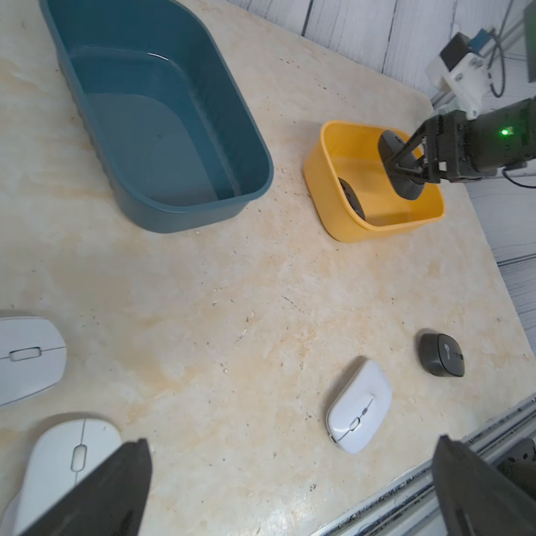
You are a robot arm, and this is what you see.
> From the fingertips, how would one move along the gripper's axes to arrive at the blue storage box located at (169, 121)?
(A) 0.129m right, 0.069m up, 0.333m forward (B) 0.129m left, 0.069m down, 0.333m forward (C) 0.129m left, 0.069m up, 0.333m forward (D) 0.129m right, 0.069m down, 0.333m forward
C
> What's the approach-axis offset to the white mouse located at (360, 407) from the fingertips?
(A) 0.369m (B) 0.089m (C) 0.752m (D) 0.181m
D
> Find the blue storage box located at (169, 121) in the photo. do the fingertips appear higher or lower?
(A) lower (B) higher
A
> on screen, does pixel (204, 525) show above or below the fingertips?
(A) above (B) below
B
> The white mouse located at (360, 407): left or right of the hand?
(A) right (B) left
A
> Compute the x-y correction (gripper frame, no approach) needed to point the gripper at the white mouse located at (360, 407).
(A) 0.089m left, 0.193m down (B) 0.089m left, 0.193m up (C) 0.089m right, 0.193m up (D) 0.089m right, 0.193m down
D
